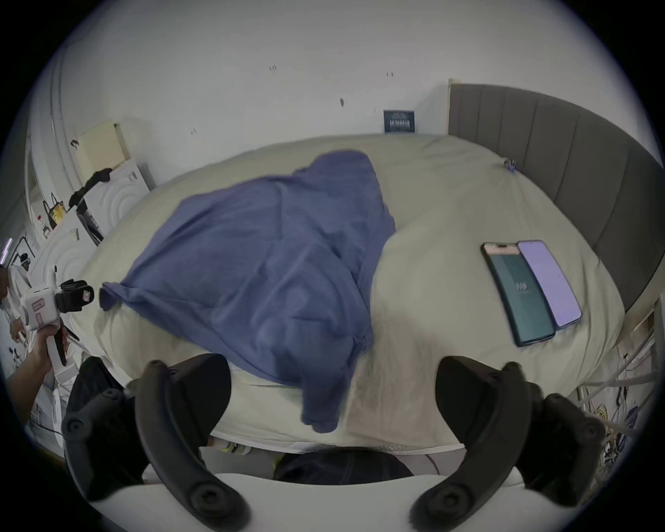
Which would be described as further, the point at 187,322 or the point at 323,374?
the point at 187,322

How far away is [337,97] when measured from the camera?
79.6cm

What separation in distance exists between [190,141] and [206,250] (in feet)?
4.166

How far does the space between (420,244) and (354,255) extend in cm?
10.0

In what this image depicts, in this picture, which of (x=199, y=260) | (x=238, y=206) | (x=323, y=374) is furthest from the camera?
(x=238, y=206)

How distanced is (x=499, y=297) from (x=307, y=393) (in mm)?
252

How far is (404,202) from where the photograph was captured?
1.093 feet

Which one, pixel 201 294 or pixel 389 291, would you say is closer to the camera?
pixel 389 291

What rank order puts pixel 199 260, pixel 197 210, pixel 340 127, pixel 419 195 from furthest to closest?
pixel 340 127
pixel 197 210
pixel 419 195
pixel 199 260

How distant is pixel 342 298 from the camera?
21.6 centimetres

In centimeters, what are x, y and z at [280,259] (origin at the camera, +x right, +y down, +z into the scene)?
(-7.6, -1.0, 27.8)

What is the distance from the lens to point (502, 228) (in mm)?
260

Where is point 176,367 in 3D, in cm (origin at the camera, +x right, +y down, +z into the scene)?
(-7.1, 4.6, 6.3)

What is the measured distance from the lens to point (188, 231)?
363mm

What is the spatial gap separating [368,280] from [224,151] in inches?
51.94

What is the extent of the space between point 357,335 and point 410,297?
79 mm

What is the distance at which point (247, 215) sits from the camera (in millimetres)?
369

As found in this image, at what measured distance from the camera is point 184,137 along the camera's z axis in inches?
35.52

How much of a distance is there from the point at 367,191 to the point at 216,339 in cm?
34.3

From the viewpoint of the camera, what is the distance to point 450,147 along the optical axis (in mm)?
528

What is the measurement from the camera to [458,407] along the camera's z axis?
6.4 centimetres

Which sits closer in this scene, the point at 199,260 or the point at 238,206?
the point at 199,260

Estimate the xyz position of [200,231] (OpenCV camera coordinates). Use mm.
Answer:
(-289, -76, 361)
